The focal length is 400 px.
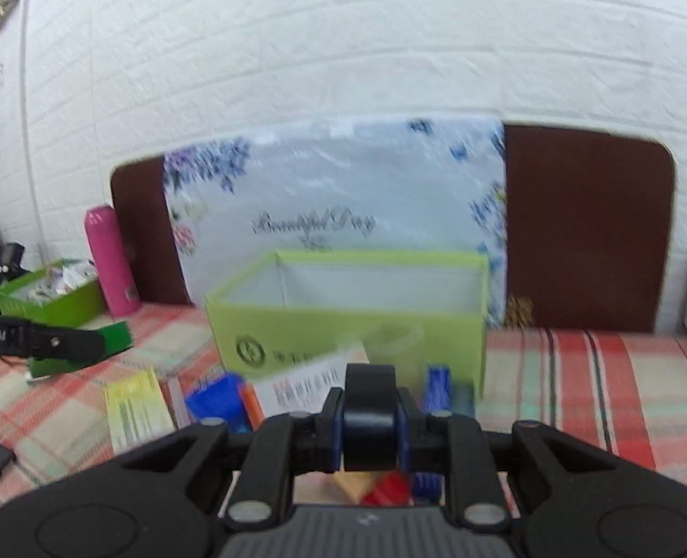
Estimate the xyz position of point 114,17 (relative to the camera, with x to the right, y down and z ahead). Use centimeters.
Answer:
(-42.4, -48.2, 52.6)

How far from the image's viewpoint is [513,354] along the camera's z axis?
40.1cm

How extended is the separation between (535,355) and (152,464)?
0.404m

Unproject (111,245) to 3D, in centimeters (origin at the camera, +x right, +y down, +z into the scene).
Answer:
(-39.7, -6.1, 60.2)

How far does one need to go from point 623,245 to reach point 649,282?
61 millimetres

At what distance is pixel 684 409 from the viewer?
259 millimetres

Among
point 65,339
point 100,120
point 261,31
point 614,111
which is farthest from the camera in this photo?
point 100,120

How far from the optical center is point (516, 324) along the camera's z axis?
0.462 meters

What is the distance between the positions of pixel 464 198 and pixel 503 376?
20.1 centimetres

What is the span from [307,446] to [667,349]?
456 mm

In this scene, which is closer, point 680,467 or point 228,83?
point 680,467

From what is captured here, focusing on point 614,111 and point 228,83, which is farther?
point 228,83

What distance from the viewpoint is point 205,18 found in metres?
0.479

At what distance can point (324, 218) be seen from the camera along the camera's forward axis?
50.1 centimetres

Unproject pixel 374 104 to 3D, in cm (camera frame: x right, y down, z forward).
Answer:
(3.5, -21.3, 45.4)

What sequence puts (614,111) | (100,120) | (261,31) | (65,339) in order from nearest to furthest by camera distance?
(65,339) → (614,111) → (261,31) → (100,120)

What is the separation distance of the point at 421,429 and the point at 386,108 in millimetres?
432

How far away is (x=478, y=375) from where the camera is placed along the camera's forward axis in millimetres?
326

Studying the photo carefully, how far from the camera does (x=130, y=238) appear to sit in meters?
0.653

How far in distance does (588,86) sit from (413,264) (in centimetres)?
30.5

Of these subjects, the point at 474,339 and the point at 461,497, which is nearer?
the point at 461,497

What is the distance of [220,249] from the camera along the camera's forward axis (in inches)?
22.68

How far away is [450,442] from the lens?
8.1 centimetres
